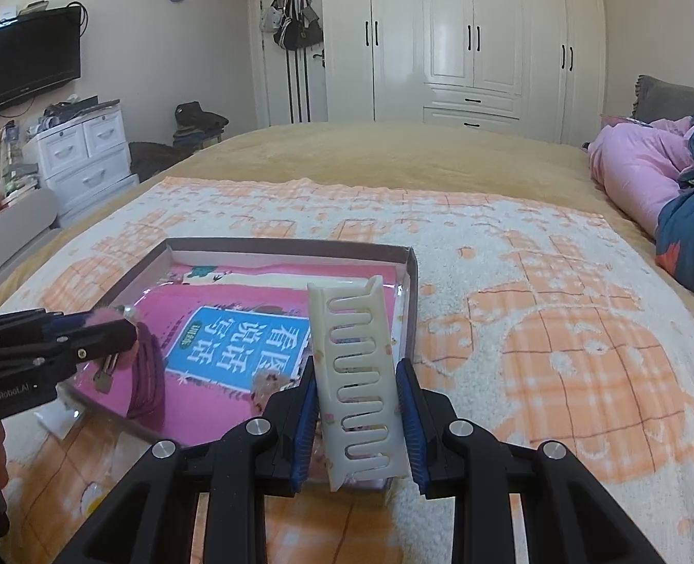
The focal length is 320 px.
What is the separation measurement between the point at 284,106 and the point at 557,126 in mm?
2630

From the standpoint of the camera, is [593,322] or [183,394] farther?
[593,322]

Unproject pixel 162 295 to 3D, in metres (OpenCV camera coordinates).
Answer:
(-0.210, 0.015, 0.316)

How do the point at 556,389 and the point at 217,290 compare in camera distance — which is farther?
the point at 217,290

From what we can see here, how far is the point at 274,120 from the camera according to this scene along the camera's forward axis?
3047 mm

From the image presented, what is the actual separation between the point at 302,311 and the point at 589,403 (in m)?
0.257

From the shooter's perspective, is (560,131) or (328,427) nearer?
(328,427)

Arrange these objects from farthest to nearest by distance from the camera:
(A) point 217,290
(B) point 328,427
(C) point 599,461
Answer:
(A) point 217,290
(C) point 599,461
(B) point 328,427

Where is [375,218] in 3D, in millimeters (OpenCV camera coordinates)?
(39, -87, 426)

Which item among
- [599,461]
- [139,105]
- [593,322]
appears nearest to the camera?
[599,461]

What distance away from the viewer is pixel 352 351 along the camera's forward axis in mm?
103

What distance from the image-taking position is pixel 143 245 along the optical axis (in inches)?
16.63

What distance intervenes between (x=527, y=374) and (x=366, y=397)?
17.4cm

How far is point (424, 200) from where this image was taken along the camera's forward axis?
0.491m

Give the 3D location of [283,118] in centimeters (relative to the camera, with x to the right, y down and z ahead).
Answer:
(-68.8, -173.8, 300.8)

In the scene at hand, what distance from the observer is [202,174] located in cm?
75.0

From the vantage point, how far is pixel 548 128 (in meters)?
1.961

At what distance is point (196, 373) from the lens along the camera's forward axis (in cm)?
22.6

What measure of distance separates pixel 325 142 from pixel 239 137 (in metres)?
0.502

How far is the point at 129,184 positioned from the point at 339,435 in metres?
1.787

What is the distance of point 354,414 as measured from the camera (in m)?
0.096

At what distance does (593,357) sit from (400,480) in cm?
19.7

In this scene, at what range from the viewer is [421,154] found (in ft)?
2.677
